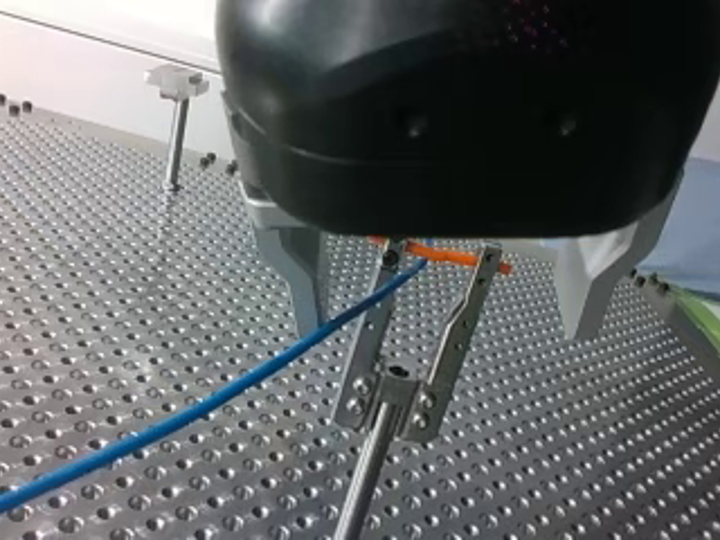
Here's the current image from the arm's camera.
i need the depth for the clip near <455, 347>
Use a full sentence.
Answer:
Relative to the camera, the clip near <455, 347> sits at a depth of 190 mm.
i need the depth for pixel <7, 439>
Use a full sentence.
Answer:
Relative to the camera, pixel <7, 439> sits at a depth of 308 mm.
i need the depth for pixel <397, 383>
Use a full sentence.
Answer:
Relative to the camera, pixel <397, 383> sits at a depth of 192 mm.
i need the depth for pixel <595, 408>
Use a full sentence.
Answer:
Relative to the camera, pixel <595, 408> sits at a depth of 475 mm.
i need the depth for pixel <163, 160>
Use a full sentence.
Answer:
Relative to the camera, pixel <163, 160> sits at a depth of 757 mm.
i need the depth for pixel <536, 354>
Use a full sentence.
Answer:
Relative to the camera, pixel <536, 354> sits at a depth of 535 mm.
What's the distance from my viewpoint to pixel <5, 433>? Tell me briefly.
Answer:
The picture puts pixel <5, 433> at a depth of 312 mm.
